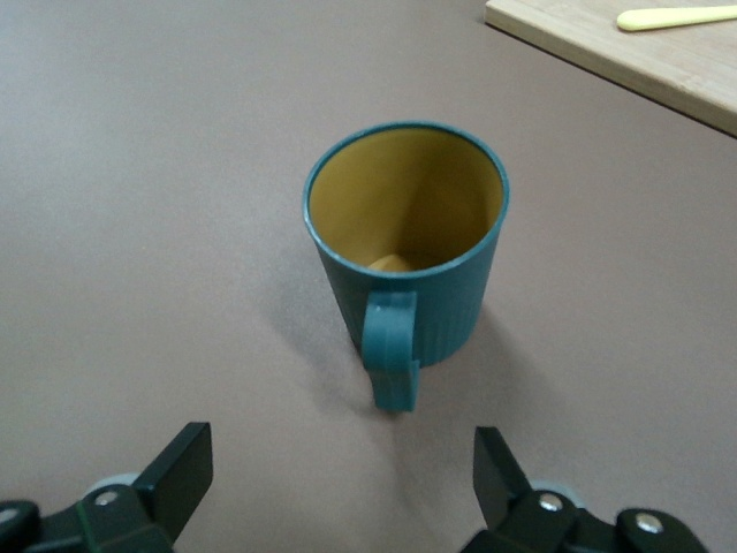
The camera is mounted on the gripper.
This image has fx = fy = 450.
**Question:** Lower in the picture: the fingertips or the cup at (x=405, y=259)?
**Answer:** The fingertips are lower in the picture.

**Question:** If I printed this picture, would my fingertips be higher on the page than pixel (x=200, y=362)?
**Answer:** No.

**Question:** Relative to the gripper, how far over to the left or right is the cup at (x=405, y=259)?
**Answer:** It's 3.1cm to the right.

